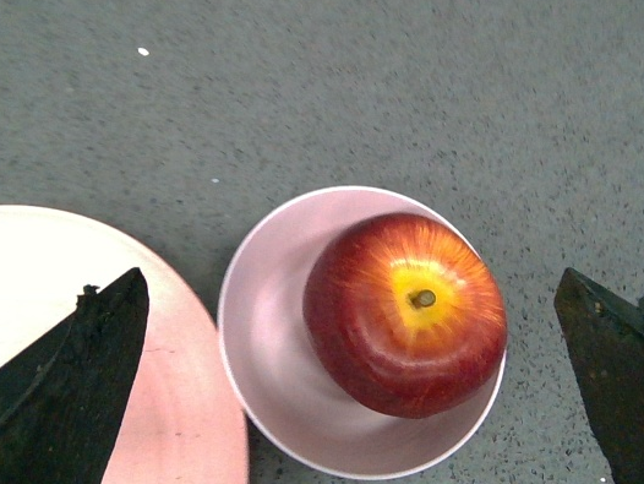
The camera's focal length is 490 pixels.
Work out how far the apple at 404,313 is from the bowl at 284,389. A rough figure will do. 8 centimetres
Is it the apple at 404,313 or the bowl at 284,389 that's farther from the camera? the bowl
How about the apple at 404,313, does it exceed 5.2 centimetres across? yes
